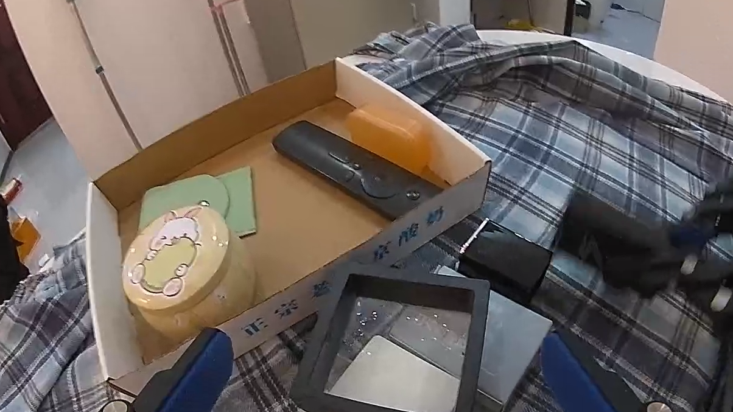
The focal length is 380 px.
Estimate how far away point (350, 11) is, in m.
1.214
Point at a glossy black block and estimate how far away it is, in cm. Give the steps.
Position in the image: (503, 262)
Edge pixels: (466, 242), (542, 281)
Size in pixels = √((542 − 466)² + (281 − 242)²) = 85 px
Physical size ≈ 4.2 cm
Distance = focal length × physical size / size in pixels = 380 × 4.2 / 85 = 18.8 cm
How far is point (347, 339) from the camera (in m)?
0.164
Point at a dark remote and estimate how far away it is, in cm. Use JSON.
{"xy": [351, 171], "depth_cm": 25.1}
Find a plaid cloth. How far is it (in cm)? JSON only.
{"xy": [509, 140], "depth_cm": 28.7}
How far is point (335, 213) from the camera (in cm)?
24.6
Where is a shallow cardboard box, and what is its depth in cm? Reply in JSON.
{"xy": [424, 231], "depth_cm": 21.1}
